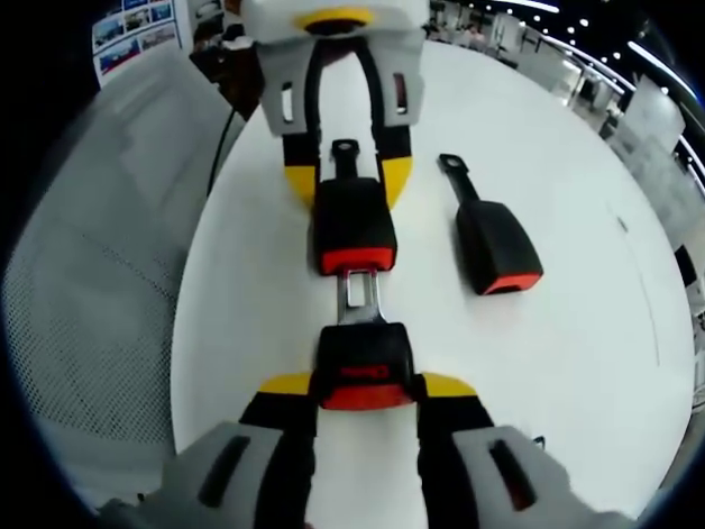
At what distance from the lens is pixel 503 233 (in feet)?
0.462

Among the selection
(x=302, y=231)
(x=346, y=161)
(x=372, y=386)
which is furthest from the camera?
(x=346, y=161)

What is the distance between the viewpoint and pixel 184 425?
10.6cm

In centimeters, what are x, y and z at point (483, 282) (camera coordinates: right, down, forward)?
(8.5, 1.1, 13.8)

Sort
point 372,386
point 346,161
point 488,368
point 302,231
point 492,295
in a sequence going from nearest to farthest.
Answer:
point 372,386
point 488,368
point 492,295
point 302,231
point 346,161

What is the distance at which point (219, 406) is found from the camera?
0.116m

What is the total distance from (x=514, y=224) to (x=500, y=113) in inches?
13.60

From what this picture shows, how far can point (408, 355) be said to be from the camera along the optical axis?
11.4 cm

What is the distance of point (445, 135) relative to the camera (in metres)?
0.251

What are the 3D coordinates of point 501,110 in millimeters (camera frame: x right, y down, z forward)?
(291, -309, 329)

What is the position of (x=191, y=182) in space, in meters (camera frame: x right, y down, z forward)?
(-0.183, -0.094, 0.214)

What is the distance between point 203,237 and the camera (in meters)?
0.179

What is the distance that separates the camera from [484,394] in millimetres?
118

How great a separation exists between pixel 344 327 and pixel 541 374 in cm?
15.1

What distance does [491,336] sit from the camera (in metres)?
0.137

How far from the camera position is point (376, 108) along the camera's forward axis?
0.123 meters

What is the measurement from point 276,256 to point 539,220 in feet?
0.827

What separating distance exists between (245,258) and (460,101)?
0.428m

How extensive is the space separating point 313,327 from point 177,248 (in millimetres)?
168

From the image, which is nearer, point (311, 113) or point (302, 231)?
point (311, 113)

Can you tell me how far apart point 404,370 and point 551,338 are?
0.437 feet

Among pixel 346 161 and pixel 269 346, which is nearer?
pixel 269 346
